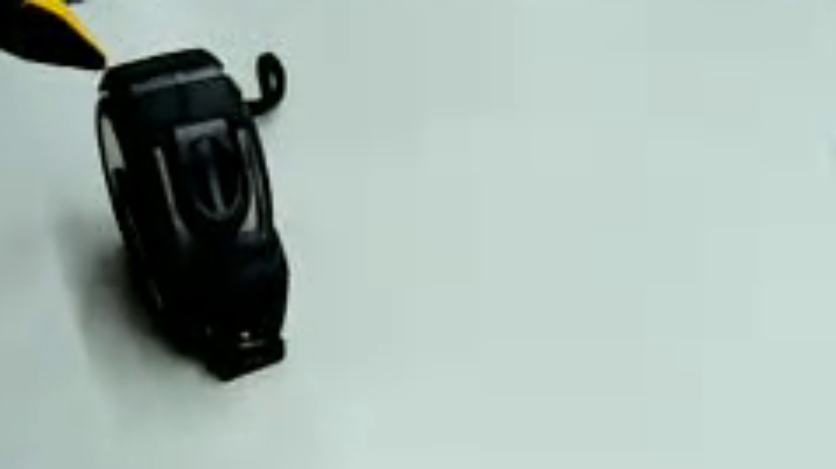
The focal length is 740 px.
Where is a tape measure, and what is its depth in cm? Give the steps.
Location: (194, 197)
Endpoints: (163, 53), (225, 377)
Size in pixels = √((225 − 163)² + (377 − 53)²) = 330 px
Physical size ≈ 11.0 cm
Distance = focal length × physical size ÷ size in pixels = 740 × 11.0 ÷ 330 = 24.7 cm
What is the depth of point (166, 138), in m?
0.223
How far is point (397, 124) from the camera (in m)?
0.380
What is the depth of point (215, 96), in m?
0.234
